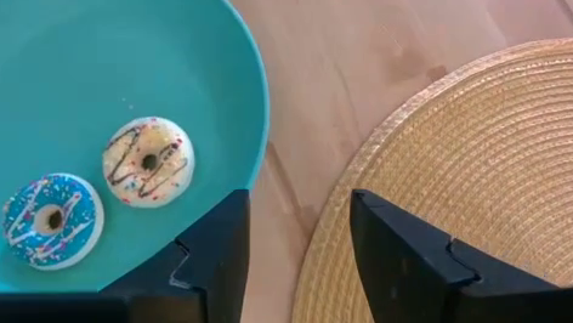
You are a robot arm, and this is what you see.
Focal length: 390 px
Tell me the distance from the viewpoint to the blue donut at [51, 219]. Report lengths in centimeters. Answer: 20 centimeters or so.
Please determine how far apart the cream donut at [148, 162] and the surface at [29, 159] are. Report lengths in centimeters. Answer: About 8 centimeters.
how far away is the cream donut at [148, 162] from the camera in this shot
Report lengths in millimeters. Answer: It's 203 millimeters away.
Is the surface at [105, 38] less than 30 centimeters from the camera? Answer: Yes
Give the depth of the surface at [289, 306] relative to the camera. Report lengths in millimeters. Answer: That's 212 millimeters.
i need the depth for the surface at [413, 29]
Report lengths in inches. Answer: Somewhere near 10 inches.
